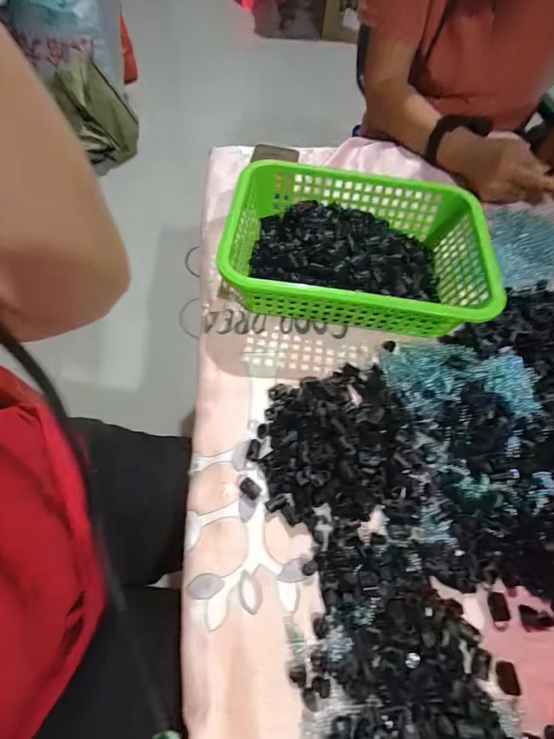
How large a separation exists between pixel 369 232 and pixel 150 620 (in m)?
0.503

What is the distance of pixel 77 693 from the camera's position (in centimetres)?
33.4

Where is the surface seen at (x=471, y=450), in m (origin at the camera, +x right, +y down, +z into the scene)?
(0.186, 0.078, 0.346)

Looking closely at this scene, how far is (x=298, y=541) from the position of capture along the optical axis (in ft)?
1.035

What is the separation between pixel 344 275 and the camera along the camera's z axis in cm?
41.5

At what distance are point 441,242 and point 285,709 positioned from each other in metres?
0.522

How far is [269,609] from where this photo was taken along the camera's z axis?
0.287 m

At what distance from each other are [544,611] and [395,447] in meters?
0.171

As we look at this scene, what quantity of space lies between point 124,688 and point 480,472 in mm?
395

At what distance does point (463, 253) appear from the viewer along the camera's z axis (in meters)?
0.451

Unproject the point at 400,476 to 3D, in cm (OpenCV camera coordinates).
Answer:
(11.1, 9.6, 32.4)

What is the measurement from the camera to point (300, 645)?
0.905 ft

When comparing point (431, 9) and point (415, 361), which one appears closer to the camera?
point (415, 361)

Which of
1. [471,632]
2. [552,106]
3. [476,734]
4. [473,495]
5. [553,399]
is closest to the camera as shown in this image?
[476,734]

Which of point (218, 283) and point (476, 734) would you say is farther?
point (218, 283)

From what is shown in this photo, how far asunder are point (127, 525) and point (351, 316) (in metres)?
0.340

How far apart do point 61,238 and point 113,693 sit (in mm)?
415

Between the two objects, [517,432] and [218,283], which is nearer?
[517,432]

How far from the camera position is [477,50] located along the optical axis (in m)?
0.675

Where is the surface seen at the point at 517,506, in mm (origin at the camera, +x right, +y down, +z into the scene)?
(212, 121, 318)

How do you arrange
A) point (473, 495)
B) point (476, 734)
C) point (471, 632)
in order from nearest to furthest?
point (476, 734) → point (471, 632) → point (473, 495)

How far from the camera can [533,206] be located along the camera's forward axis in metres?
0.589

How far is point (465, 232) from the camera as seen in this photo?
454 mm
